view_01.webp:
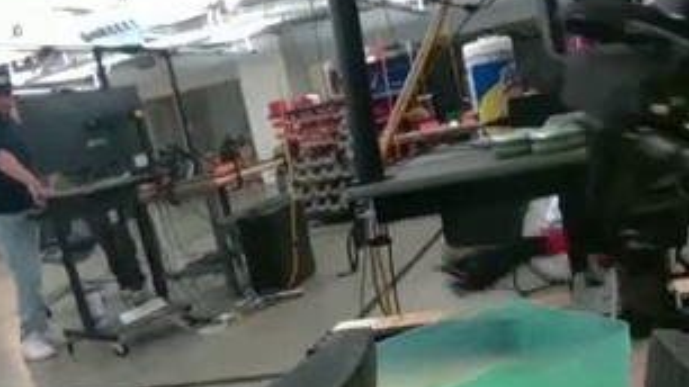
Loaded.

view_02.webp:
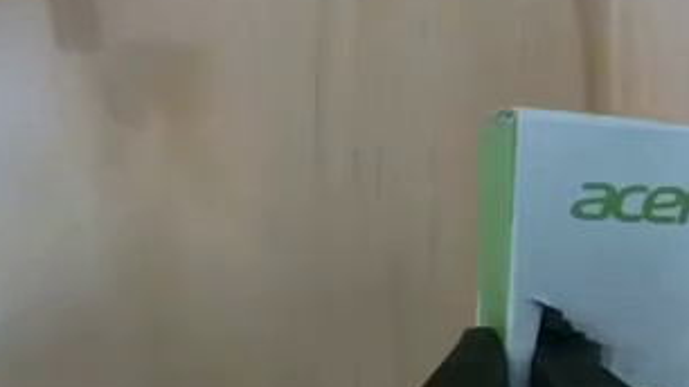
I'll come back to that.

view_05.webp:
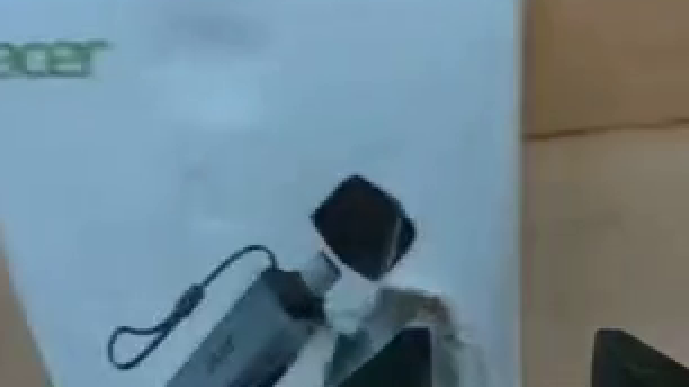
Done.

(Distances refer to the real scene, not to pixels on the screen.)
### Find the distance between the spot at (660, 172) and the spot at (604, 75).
Close to 0.02 metres.

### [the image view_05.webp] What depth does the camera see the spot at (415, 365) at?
The camera is 0.09 metres from the spot at (415, 365).

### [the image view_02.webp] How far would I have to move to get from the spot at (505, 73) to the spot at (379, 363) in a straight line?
Roughly 0.09 metres.

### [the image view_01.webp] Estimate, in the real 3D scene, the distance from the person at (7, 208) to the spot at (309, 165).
My estimate is 1.64 metres.

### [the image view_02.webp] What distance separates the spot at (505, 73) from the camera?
Depth: 0.19 metres.

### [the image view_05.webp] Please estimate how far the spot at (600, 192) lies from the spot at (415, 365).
My estimate is 0.07 metres.

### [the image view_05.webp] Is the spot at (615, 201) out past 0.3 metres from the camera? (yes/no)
No.

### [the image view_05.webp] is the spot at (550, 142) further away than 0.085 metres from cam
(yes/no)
Yes.

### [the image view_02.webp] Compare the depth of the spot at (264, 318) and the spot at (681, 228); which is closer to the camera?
The spot at (681, 228) is closer.

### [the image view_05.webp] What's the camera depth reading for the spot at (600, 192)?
It's about 0.14 metres away.

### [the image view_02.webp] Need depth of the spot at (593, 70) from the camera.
About 0.18 metres.

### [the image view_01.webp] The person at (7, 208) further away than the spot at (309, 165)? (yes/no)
No.

